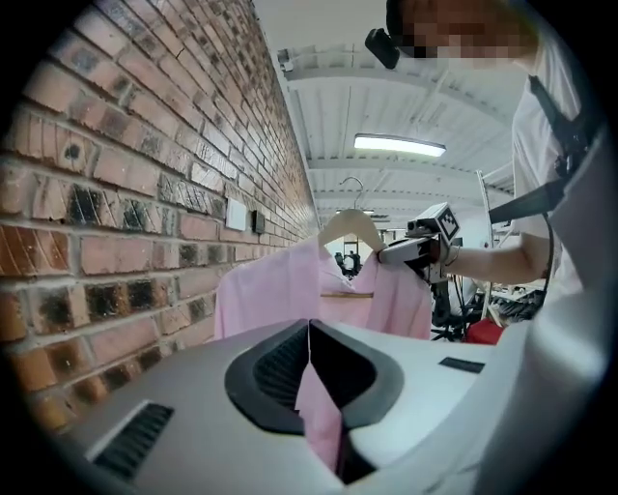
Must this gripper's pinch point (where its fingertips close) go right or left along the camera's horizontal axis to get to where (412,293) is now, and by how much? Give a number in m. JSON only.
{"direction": "right", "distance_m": 0.211}

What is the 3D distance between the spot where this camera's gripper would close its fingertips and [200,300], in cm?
32.5

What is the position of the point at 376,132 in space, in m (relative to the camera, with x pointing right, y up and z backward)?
(0.965, 1.655, -1.699)

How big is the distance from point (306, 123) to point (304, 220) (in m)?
1.36

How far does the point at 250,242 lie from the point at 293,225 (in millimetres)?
784

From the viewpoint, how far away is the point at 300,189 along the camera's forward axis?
1696mm

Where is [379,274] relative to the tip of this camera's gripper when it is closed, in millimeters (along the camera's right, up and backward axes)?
(130, -2, -157)

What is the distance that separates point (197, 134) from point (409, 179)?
407.3 cm

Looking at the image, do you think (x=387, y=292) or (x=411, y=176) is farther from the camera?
(x=411, y=176)

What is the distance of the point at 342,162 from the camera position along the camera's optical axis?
2442 millimetres

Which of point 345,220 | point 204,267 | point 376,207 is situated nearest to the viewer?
point 345,220

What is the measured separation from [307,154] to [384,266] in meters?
2.67

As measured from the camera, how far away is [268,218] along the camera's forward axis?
0.73 metres

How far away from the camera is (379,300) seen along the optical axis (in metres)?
0.26

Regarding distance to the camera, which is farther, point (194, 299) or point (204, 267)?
point (204, 267)

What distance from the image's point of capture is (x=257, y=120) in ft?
1.69

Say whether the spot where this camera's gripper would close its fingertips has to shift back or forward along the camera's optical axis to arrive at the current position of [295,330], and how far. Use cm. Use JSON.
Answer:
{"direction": "back", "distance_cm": 2.1}

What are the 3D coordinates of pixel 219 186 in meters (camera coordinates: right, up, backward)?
(-0.253, 0.168, -0.352)

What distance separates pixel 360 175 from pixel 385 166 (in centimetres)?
70.3

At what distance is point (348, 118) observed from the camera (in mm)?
1499

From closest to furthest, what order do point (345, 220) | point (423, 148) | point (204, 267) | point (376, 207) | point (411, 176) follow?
point (345, 220) → point (204, 267) → point (423, 148) → point (411, 176) → point (376, 207)

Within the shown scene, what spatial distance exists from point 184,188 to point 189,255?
146 mm

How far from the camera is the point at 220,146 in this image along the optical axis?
0.33 meters

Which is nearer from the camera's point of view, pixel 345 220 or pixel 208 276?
pixel 345 220

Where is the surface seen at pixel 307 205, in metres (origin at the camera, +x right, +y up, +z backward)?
(-0.040, 0.661, -2.306)

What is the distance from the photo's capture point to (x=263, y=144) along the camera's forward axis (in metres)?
0.61

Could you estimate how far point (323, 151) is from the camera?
2.26 m
